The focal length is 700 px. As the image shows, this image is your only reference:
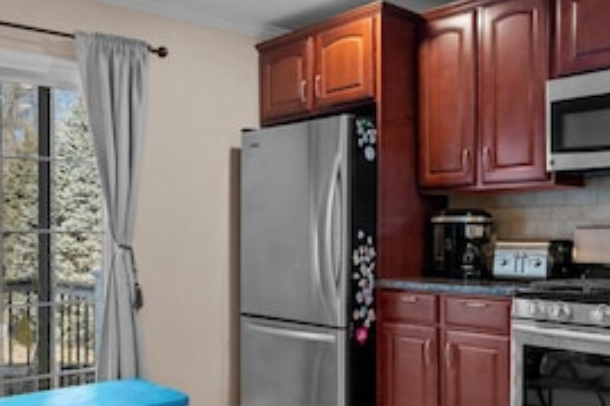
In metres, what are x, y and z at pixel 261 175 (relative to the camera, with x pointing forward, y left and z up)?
(4.01, 0.26, 0.15)

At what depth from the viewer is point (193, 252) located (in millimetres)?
4070

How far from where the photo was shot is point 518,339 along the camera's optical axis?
306 cm

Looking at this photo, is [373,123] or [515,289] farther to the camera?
[373,123]

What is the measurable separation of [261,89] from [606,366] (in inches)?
101

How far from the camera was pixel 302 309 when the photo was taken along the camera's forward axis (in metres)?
3.73

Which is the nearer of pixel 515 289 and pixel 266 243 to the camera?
pixel 515 289

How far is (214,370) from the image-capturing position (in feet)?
13.5

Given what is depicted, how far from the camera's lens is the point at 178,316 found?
156 inches

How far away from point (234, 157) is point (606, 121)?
206 centimetres

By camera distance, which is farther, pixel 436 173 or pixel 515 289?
pixel 436 173

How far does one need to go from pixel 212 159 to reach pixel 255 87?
587mm

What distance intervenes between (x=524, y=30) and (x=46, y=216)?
2.54m

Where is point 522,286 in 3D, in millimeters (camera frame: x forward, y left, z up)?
(3191, -959, -382)

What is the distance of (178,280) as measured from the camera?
13.1 feet

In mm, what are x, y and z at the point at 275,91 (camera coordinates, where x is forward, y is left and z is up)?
(4336, 194, 672)

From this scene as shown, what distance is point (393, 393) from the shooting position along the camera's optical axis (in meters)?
3.60

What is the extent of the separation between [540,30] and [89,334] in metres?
2.78

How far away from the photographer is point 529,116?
3446 mm

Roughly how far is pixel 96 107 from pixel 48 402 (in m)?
1.66

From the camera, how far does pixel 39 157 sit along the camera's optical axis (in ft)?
11.6
